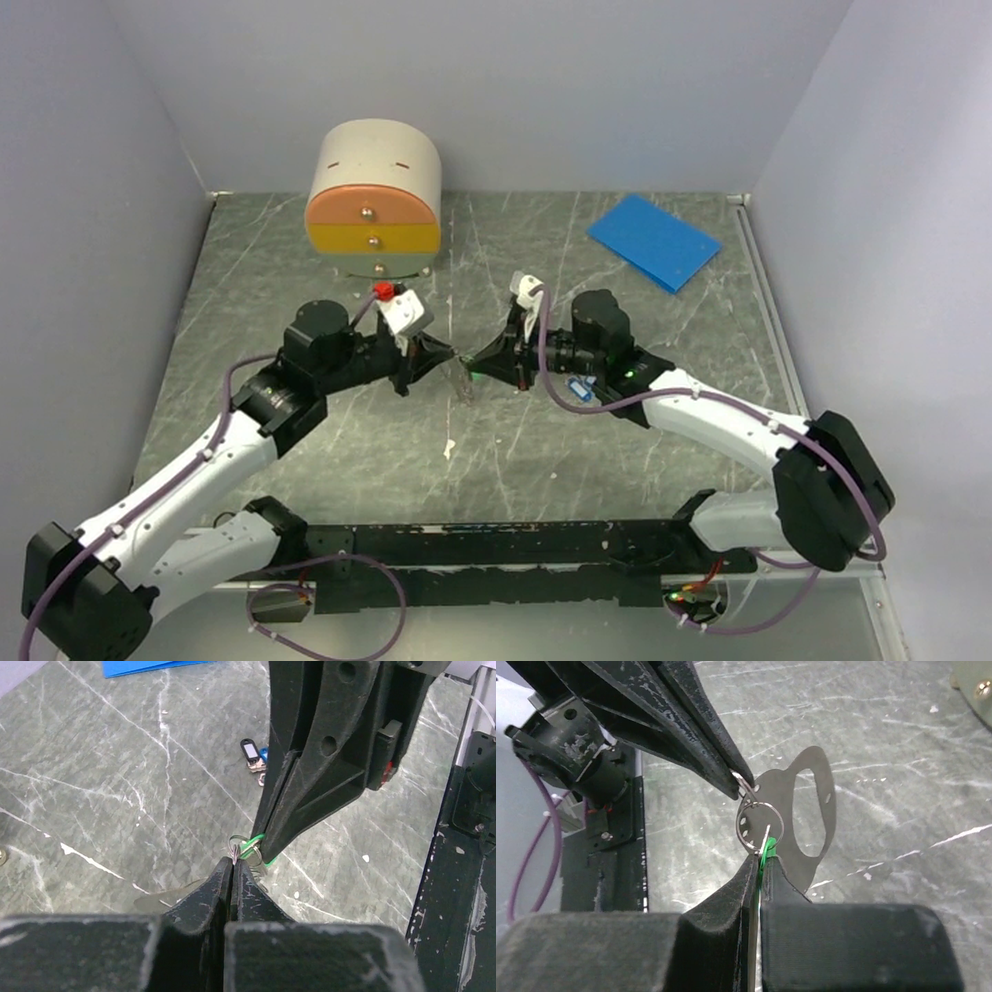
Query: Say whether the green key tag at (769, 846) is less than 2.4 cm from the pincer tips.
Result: yes
